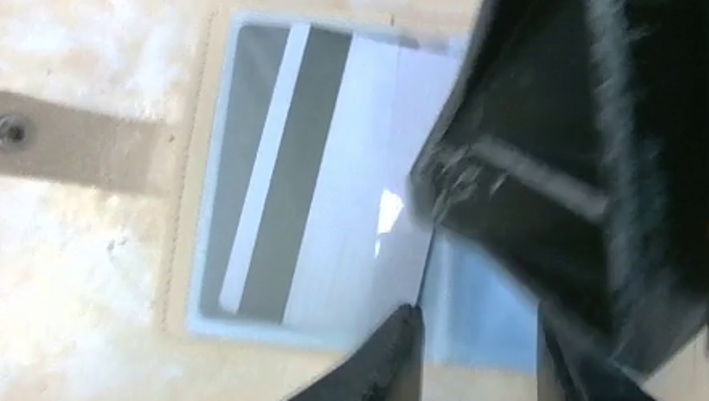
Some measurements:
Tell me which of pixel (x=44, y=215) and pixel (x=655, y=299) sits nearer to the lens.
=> pixel (x=655, y=299)
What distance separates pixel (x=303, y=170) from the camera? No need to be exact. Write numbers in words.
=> twenty-one centimetres
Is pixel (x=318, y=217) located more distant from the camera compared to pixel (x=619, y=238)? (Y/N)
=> Y
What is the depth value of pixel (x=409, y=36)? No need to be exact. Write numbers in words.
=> twenty-one centimetres
